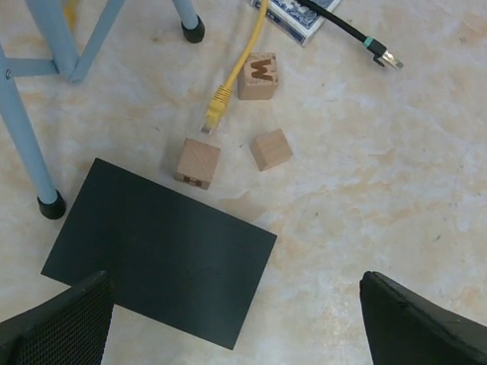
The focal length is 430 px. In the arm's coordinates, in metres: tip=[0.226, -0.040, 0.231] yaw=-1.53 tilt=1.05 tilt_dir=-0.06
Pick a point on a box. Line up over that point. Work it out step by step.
Box: pixel (292, 17)
Where the gripper would land: (195, 296)
Error right in the image ≈ 0.082 m
Error up in the image ≈ 0.250 m
Image right, in the arm's axes = (cos(yaw), sin(yaw)) = (cos(-1.53), sin(-1.53)) = (0.041, -0.999)
Image up, in the arm's axes = (-sin(yaw), cos(yaw)) = (0.999, 0.041)
Move = error right · image right + error up · image up = 0.082 · (0.041, -0.999) + 0.250 · (0.999, 0.041) = (0.253, -0.072) m
Target = tip + move = (0.226, -0.040) + (0.253, -0.072) = (0.479, -0.112) m
Distance to move = √(0.253² + (-0.072)²) = 0.263 m
Lined up already (within 0.02 m)? 0.263 ≥ 0.02, so no
